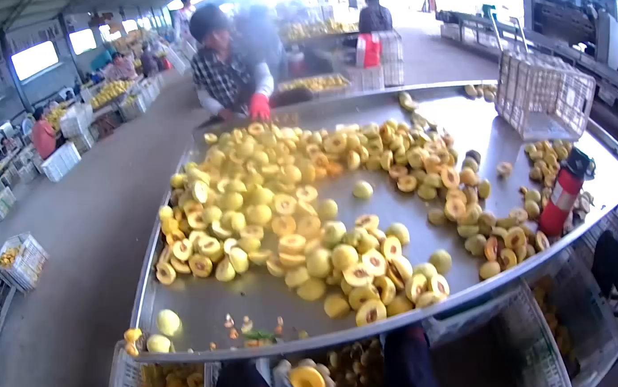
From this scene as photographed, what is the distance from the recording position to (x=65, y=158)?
7.760 ft

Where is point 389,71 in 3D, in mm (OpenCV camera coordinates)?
(793, -1176, 2407)

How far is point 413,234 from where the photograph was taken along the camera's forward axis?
0.703 m

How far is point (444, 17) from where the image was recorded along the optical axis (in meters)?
4.423

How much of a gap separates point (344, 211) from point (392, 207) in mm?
145

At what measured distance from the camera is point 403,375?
1.399ft

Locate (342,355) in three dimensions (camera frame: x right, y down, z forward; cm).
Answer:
(9.5, 42.1, 62.6)

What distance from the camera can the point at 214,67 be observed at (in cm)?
133.5

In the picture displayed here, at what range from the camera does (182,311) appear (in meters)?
0.608

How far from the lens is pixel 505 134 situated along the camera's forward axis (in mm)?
1133

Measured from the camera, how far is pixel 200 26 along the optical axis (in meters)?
1.054

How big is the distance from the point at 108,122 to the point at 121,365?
3691mm

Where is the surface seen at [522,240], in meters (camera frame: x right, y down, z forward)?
(0.534, 0.112, 0.524)

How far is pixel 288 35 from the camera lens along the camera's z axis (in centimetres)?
301.7

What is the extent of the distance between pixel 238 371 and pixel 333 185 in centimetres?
61.8

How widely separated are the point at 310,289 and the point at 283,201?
28.3 cm

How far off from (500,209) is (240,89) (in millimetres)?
1526

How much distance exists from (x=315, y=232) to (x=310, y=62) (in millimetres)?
2996
